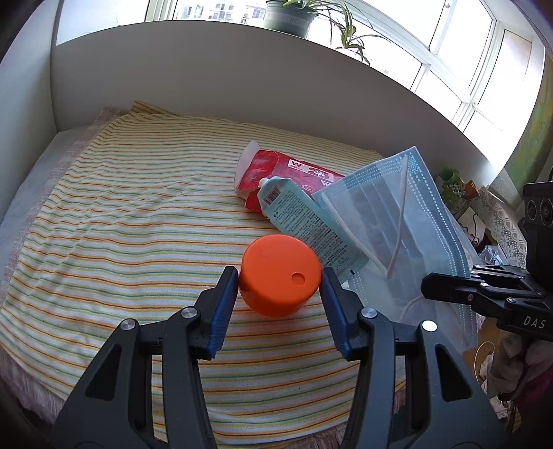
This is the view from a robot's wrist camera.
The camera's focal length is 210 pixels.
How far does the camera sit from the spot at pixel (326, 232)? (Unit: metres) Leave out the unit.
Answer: 0.144
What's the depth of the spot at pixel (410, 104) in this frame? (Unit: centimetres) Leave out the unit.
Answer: 37.9
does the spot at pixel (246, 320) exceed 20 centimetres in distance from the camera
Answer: nope
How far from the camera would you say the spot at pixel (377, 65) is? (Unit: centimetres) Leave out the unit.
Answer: 95.9
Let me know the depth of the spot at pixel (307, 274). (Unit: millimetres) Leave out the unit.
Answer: 112
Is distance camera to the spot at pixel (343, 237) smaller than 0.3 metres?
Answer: yep
